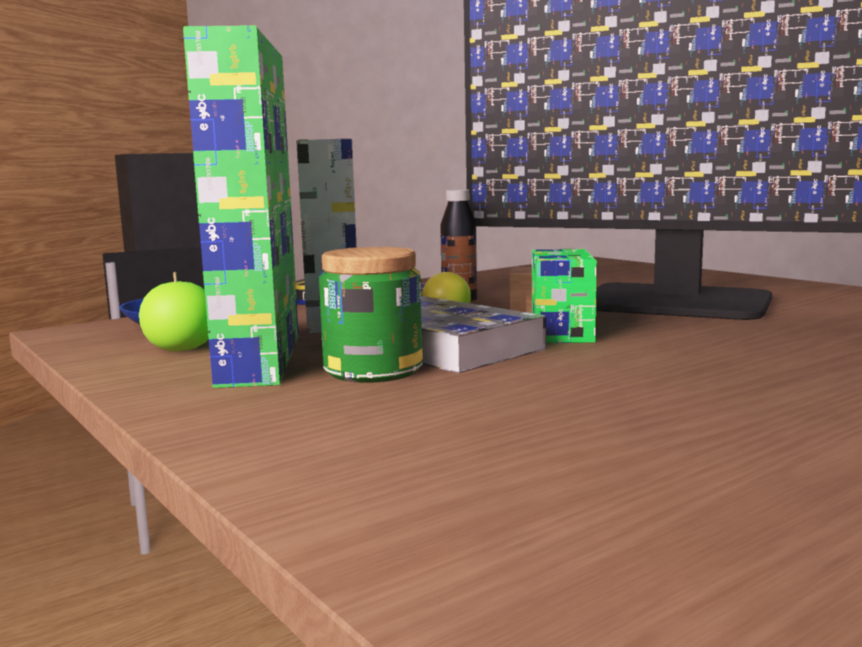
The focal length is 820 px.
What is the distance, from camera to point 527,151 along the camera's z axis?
1072 millimetres

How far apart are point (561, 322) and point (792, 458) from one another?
34.2cm

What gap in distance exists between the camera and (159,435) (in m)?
0.582

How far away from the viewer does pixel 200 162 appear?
2.164 ft

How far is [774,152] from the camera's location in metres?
0.943

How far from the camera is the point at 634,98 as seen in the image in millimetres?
1000

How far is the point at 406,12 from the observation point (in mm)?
4187

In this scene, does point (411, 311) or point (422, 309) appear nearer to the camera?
point (411, 311)

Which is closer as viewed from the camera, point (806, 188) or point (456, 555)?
point (456, 555)

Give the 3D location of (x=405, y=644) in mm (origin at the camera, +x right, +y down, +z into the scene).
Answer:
(-10, 128, 325)

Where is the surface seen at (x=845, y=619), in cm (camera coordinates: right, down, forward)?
(17.0, 12.1, 33.5)

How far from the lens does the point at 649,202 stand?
40.00 inches

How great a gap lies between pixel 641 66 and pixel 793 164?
0.700ft

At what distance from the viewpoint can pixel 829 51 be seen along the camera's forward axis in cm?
90.0

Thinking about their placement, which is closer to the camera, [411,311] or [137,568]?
[411,311]

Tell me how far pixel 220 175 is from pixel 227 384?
0.175m

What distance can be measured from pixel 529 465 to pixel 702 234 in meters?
0.615

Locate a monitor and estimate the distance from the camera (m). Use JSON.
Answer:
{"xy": [666, 128], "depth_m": 0.990}
